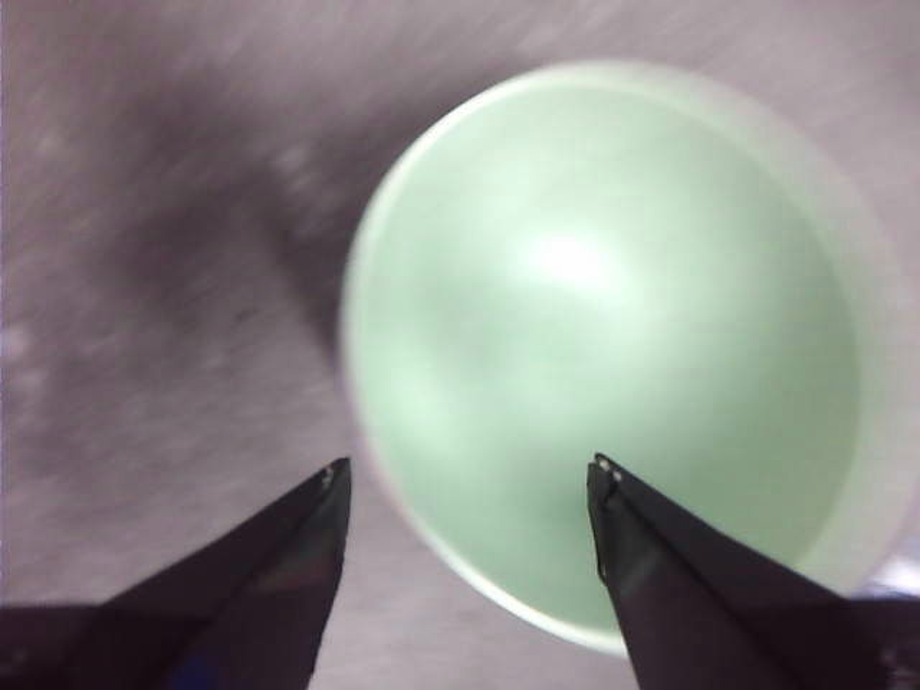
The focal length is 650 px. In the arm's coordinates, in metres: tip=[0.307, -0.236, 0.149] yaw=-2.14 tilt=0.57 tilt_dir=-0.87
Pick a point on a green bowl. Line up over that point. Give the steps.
Green bowl: pixel (605, 262)
Spot straight below the gripper: (411, 473)
Gap right in the picture ≈ 0.072 m
Gap up in the picture ≈ 0.080 m
Picture right, in the arm's axes = (cos(yaw), sin(yaw)) = (cos(-2.14), sin(-2.14)) = (-0.539, -0.842)
Picture up, in the arm's axes = (-sin(yaw), cos(yaw)) = (0.842, -0.539)
Move = gap right × picture right + gap up × picture up = 0.072 × (-0.539, -0.842) + 0.080 × (0.842, -0.539) = (0.029, -0.104) m
Target = tip + move = (0.307, -0.236) + (0.029, -0.104) = (0.336, -0.340) m
Distance to move = √(0.029² + (-0.104)²) = 0.108 m
Lined up to begin with (within 0.02 m)? 0.108 ≥ 0.02, so no
